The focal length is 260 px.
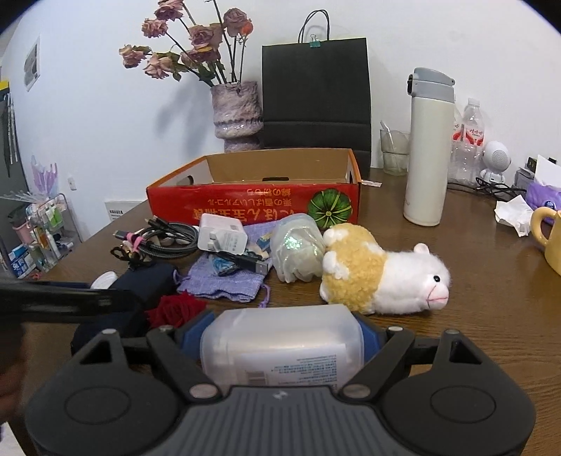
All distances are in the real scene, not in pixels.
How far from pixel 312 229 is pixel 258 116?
1.600 feet

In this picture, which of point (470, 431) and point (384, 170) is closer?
point (470, 431)

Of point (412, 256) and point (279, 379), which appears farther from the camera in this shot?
point (412, 256)

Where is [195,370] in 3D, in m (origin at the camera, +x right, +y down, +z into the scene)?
(-0.024, 0.032, 0.064)

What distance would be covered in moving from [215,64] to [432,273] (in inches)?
24.64

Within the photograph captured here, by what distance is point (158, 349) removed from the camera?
7.3 cm

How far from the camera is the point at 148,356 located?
7.9 cm

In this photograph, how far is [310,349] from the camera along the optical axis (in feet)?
0.32

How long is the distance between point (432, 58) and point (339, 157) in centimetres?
37.4

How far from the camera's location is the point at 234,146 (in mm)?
632

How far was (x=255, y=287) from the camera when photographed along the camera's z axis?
0.25 meters

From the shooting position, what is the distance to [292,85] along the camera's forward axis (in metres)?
0.49

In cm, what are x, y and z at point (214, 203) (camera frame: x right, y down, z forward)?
(-9.7, -7.1, 36.3)

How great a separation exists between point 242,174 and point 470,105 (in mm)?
593

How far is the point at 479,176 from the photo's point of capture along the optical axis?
0.51m

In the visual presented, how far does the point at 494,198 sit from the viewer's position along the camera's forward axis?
45.9 cm

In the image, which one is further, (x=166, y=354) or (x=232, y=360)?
(x=232, y=360)

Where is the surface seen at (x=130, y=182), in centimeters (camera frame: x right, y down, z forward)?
(-68.1, -31.6, 99.5)

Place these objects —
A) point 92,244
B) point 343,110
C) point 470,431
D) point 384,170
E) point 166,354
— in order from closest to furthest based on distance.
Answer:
point 470,431
point 166,354
point 92,244
point 343,110
point 384,170

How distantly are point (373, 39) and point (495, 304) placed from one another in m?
0.63

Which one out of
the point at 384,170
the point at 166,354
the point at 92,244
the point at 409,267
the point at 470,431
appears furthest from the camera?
the point at 384,170

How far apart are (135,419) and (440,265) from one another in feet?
0.76

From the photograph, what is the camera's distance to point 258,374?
9.6 centimetres
